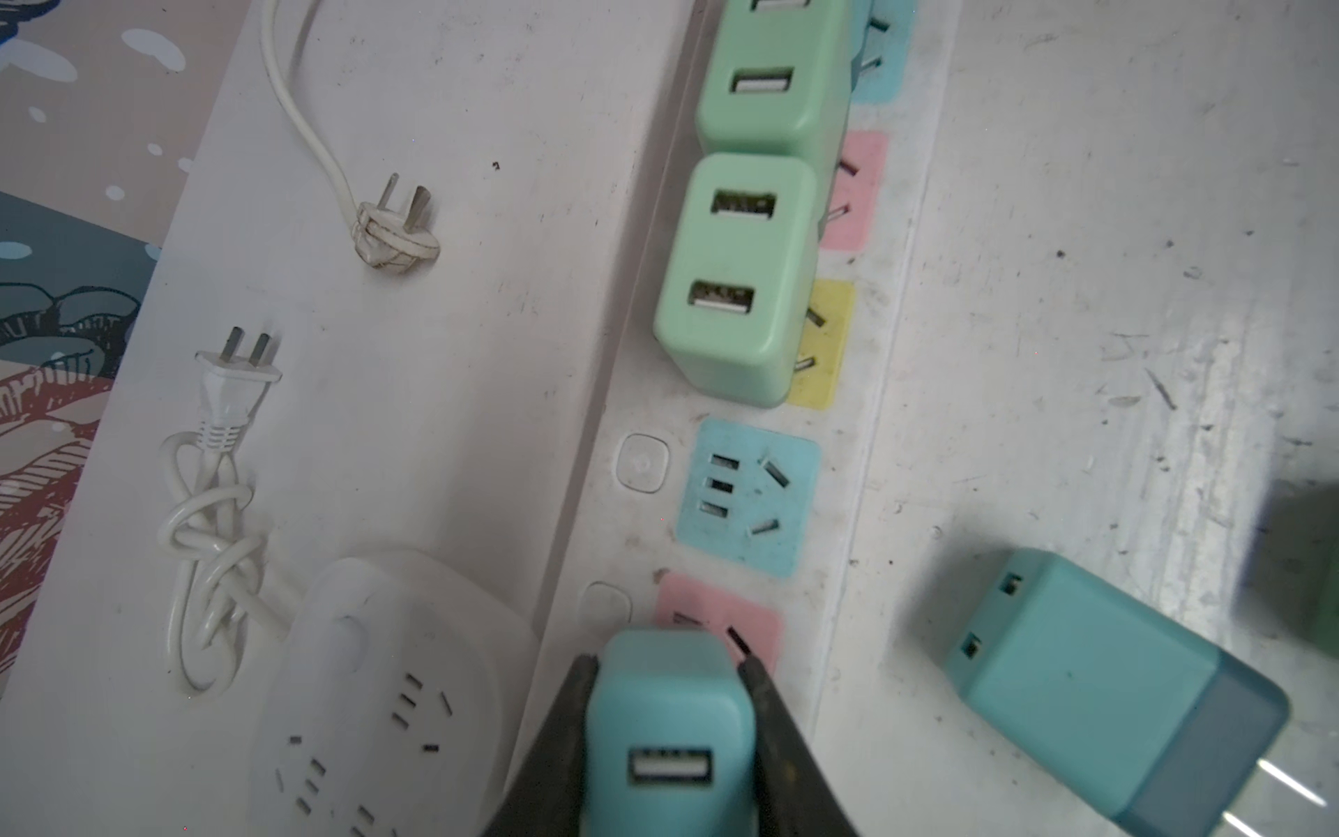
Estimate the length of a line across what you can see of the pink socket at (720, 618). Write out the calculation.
True size ≈ 3.4 cm
Endpoints: (658, 593), (780, 643)
Size in the image = sqrt((780 - 658)^2 + (643 - 593)^2) = 132 px
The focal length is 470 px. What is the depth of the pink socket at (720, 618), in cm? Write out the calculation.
Distance from the camera = focal length * true size / size in the image = 470 * 3.4 / 132 = 12.1 cm
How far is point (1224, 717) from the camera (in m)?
0.094
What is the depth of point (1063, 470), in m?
0.130
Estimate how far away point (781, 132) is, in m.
0.091
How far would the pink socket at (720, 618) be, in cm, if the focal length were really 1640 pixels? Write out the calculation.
Distance from the camera = focal length * true size / size in the image = 1640 * 3.4 / 132 = 42.2 cm
